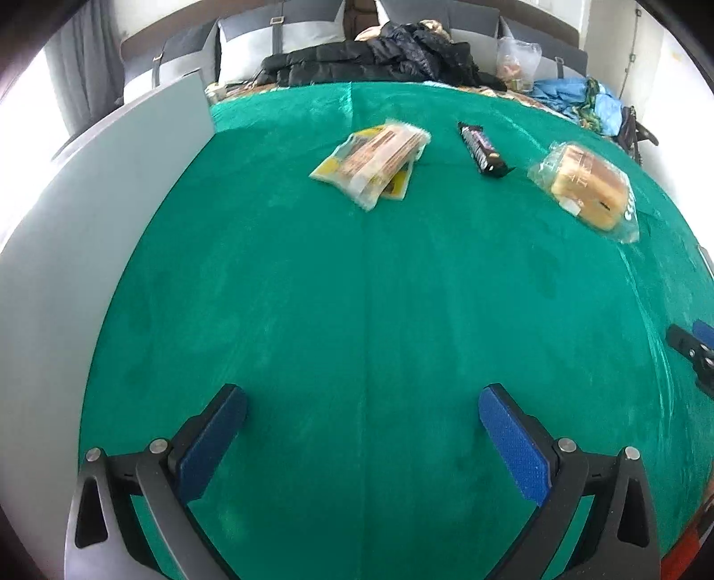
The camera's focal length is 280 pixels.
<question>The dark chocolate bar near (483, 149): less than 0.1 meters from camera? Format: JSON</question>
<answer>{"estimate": false}</answer>
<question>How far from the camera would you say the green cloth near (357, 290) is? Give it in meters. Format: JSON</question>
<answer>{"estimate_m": 0.14}</answer>
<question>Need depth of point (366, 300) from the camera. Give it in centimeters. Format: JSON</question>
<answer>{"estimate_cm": 13}</answer>
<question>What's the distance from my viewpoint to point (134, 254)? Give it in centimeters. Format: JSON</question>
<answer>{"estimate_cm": 16}</answer>
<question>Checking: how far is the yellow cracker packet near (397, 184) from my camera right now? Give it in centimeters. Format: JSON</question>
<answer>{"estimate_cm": 19}</answer>
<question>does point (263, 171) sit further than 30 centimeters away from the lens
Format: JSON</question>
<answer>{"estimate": false}</answer>
